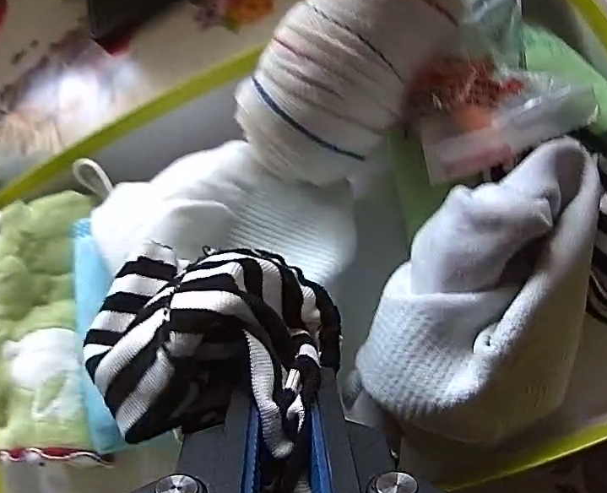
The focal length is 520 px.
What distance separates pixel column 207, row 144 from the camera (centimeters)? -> 20.0 cm
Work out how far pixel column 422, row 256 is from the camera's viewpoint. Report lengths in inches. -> 4.6 in
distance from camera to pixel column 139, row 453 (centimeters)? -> 18.4 cm
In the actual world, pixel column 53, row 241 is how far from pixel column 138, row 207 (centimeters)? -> 6.1 cm
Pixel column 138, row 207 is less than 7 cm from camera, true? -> no
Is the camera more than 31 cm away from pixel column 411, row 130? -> no
